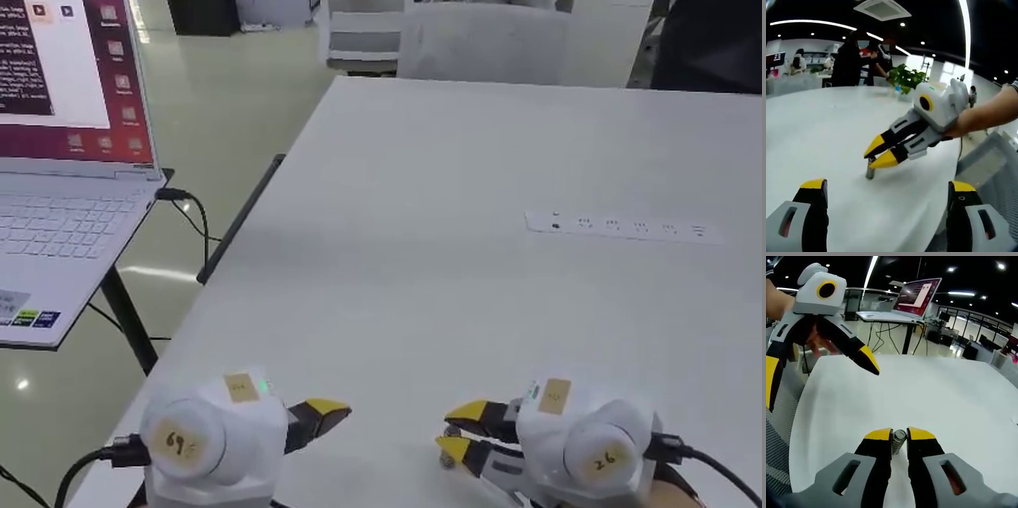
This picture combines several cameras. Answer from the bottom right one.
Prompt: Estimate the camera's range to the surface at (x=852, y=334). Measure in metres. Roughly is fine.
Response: Around 0.16 metres

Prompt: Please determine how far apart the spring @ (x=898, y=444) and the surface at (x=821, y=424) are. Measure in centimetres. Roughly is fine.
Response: Around 13 centimetres

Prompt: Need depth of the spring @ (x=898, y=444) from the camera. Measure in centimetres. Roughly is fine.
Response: Around 11 centimetres

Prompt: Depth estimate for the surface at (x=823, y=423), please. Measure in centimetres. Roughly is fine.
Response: Around 16 centimetres

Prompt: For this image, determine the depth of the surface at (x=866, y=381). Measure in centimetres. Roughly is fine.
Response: Around 27 centimetres

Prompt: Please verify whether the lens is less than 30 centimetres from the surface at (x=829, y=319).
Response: Yes

